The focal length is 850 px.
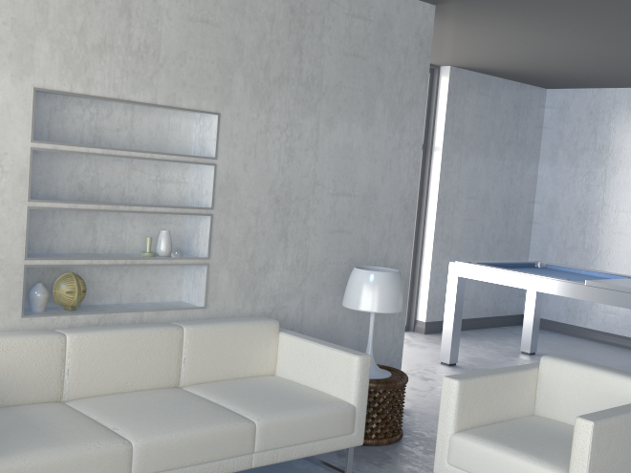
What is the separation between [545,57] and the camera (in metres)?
6.74

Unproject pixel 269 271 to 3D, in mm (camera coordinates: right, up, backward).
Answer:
(-247, -191, -4579)

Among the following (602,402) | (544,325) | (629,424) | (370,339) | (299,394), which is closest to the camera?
(629,424)

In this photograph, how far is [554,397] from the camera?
12.7 ft

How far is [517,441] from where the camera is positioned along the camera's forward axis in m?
3.46

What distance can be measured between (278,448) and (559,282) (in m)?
2.92

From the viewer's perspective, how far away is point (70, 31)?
12.3 feet

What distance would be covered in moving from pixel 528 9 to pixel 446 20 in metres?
0.73

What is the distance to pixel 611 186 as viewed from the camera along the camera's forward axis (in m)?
8.15

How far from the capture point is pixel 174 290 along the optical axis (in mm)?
4463

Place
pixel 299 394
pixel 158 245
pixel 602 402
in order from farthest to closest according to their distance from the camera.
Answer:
pixel 158 245 → pixel 299 394 → pixel 602 402

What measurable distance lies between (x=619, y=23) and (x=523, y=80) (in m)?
3.13

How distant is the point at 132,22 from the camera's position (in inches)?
154

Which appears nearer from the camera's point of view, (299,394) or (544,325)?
(299,394)

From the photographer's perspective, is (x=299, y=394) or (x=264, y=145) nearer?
(x=299, y=394)

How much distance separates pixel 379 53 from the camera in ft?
16.1

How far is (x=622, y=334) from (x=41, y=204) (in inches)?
239

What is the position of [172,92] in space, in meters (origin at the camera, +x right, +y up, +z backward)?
(-0.67, 0.68, -4.09)

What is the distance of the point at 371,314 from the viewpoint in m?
4.63

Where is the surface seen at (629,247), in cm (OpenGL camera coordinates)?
(302, -11, -799)

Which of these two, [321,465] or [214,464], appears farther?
[321,465]

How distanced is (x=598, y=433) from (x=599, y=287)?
8.78ft

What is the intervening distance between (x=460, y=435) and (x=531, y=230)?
5615 mm
